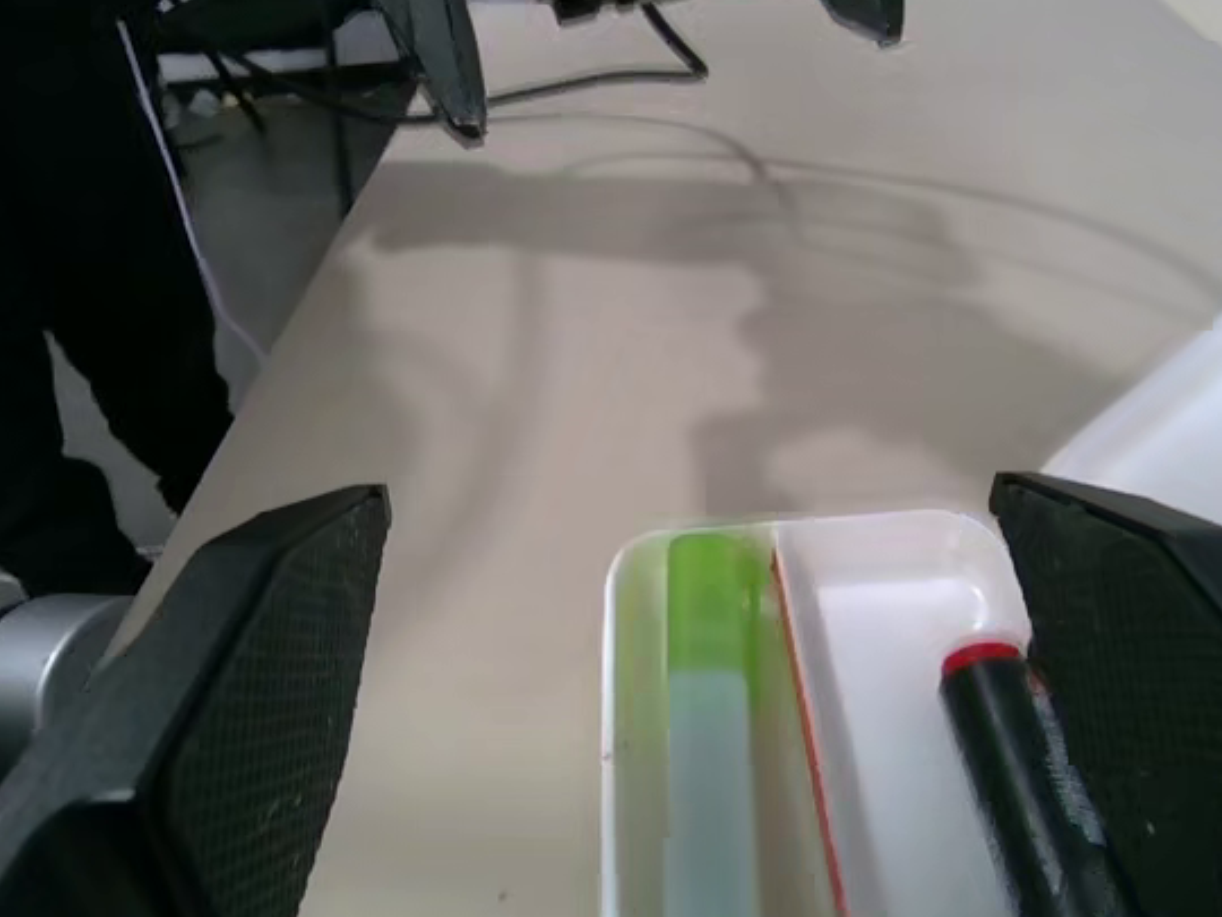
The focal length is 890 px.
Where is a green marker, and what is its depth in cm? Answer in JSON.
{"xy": [716, 569], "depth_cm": 21.0}
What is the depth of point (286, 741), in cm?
7.1
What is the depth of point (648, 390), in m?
0.270
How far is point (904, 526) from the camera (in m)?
0.212
